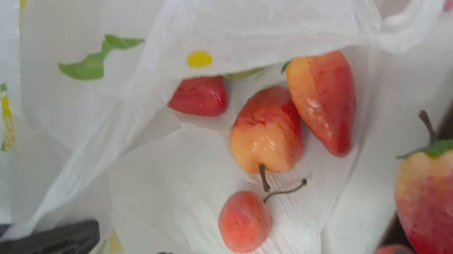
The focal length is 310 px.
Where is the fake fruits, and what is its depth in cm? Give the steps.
Position in the image: (264, 133)
Opposite edges: (262, 90), (268, 170)
Size in pixels = √((268 - 262)² + (170 - 90)²) = 80 px
Actual size ≈ 5.9 cm
Distance from the camera = focal length · actual size / size in pixels = 310 · 5.9 / 80 = 22.9 cm
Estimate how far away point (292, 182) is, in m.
0.23
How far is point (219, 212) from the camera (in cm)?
25.1
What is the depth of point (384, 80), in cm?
22.6
